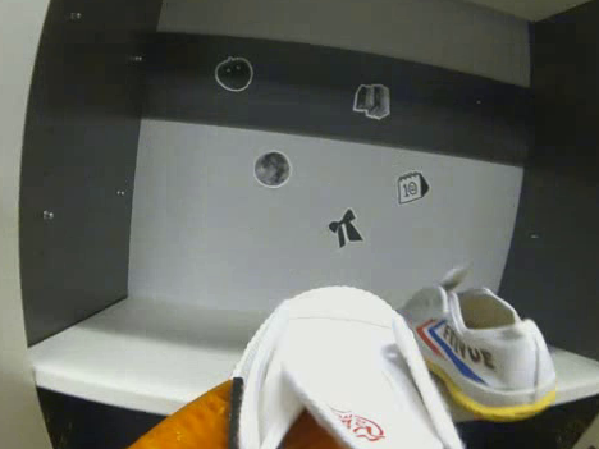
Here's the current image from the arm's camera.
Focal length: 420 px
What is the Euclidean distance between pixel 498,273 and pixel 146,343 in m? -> 0.398
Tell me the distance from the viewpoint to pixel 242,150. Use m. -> 0.405
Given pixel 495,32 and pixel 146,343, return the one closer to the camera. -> pixel 146,343
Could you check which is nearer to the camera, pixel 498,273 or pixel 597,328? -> pixel 597,328
